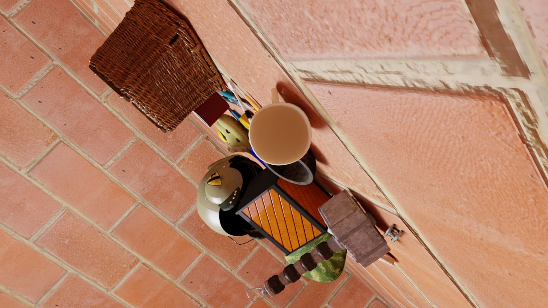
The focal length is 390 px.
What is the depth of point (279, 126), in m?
0.585
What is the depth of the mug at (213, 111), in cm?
111.3
